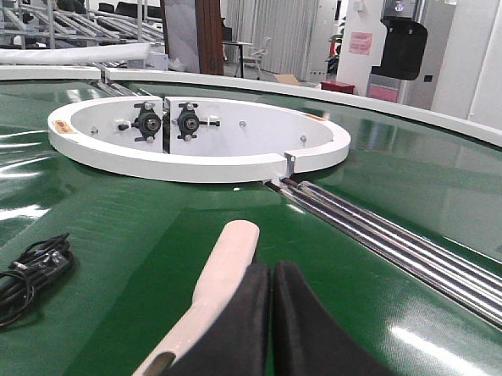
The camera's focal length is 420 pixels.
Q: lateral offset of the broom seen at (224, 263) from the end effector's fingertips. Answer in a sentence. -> The off-center distance of the broom seen at (224, 263) from the gripper centerline is 3.6 cm left.
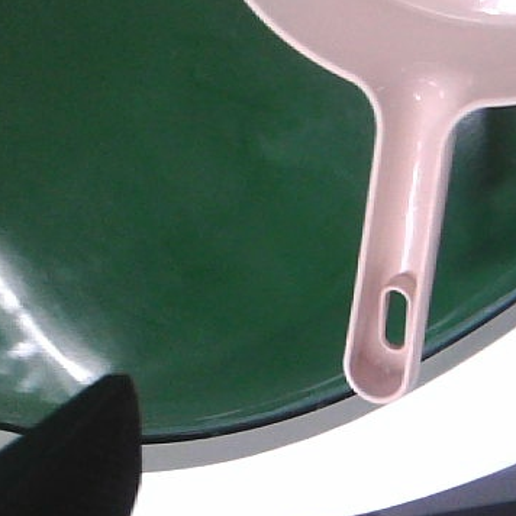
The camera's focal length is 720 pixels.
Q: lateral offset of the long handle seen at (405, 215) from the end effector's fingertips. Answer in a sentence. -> The off-center distance of the long handle seen at (405, 215) from the gripper centerline is 1.7 cm right.
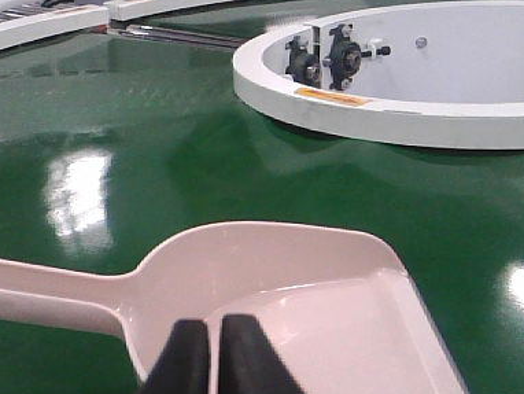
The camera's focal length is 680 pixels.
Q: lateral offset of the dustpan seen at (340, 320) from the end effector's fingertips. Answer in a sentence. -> The off-center distance of the dustpan seen at (340, 320) from the gripper centerline is 8.1 cm right.
